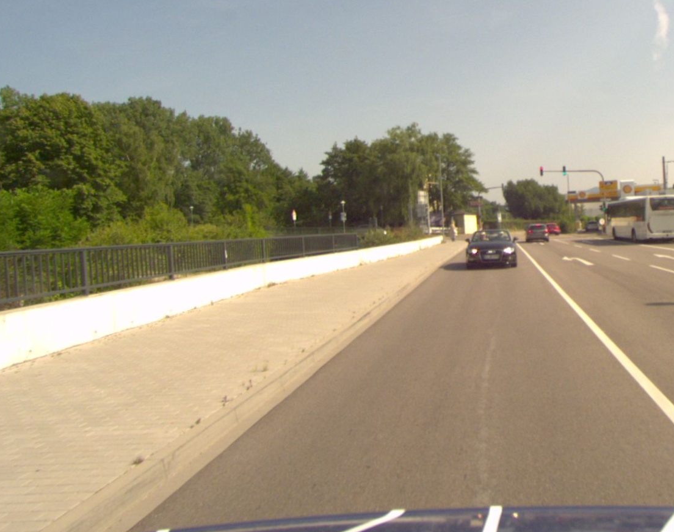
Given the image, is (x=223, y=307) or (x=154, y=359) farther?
(x=223, y=307)

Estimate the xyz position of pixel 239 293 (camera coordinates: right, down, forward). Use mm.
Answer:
(-2038, 612, 14402)

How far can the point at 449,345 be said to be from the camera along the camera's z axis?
7.72 metres

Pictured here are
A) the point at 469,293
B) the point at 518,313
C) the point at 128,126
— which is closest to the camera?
the point at 518,313

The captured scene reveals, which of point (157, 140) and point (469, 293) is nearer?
point (469, 293)

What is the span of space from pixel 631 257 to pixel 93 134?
64738mm

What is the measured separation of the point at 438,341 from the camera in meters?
8.07

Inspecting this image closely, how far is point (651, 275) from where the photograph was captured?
1412 centimetres

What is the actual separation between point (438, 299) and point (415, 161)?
64.0 metres

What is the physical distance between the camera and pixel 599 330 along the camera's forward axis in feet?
25.3

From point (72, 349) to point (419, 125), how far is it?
7408 centimetres

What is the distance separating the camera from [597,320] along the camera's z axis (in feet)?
27.5

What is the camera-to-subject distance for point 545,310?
9.85 meters

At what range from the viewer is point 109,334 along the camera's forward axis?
378 inches

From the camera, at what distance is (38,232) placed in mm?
22848

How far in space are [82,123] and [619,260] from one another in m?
65.8

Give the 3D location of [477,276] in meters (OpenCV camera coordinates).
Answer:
(4.56, 0.36, 17.44)

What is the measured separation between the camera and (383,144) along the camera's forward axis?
78913 millimetres

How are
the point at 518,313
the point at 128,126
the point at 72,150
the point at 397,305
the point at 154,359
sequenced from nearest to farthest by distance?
the point at 154,359 < the point at 518,313 < the point at 397,305 < the point at 72,150 < the point at 128,126

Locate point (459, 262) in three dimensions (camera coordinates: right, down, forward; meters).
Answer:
(5.42, -0.14, 23.78)

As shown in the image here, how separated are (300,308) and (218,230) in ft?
105

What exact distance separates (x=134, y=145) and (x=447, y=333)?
71.9 m

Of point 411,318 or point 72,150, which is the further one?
point 72,150
